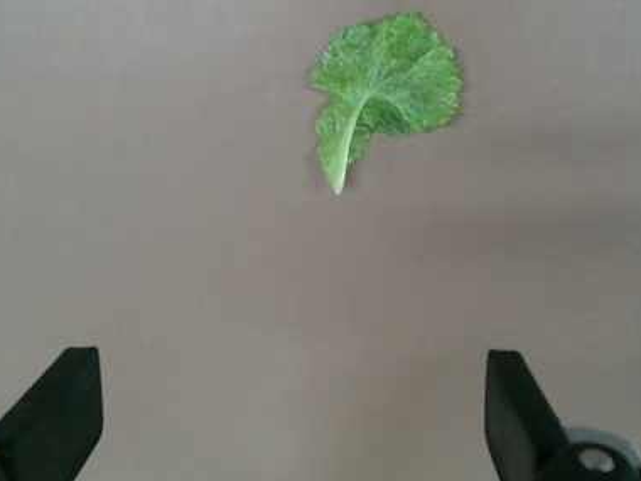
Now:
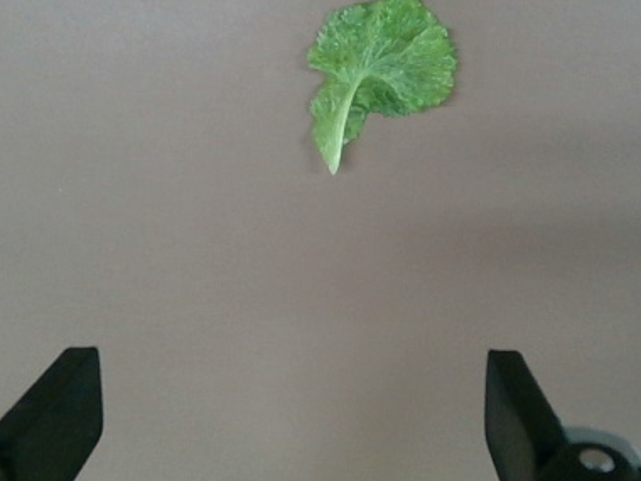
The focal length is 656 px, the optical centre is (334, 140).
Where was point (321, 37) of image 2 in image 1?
[326, 57]
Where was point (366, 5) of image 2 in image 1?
[372, 25]
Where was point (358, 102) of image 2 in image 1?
[363, 121]
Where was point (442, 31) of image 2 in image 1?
[448, 51]
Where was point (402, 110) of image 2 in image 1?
[407, 130]
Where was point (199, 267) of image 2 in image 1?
[203, 286]
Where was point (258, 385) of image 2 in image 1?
[261, 404]
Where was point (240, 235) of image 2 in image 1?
[243, 254]
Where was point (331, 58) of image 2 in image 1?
[336, 77]
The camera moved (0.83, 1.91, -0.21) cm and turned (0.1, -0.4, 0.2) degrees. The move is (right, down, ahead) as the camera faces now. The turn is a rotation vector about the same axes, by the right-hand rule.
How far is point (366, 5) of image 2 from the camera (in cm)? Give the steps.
Same point in image 1: (372, 25)
Lens distortion: small
With the camera's turn undone = (372, 25) rotated by (-0.1, 0.4, -0.2) degrees = (376, 26)
Disparity in y = 26 - 5 = 21 px
Pixels from centre = 26 - 140 = -114 px
Depth = (focal length * move down - pixels from centre * move ahead) / disparity = (656 * 1.91 - (-114) * (-0.21)) / 21 = (1252.96 - 23.94) / 21 = 1229.02 / 21 = 58.5 cm
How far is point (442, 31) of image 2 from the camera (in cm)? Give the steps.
Same point in image 1: (448, 51)
Lens distortion: small
With the camera's turn undone = (448, 51) rotated by (-0.1, 0.4, -0.2) degrees = (452, 52)
Disparity in y = 52 - 31 = 21 px
Pixels from centre = 52 - 140 = -88 px
Depth = (focal length * move down - pixels from centre * move ahead) / disparity = (656 * 1.91 - (-88) * (-0.21)) / 21 = (1252.96 - 18.48) / 21 = 1234.48 / 21 = 58.8 cm
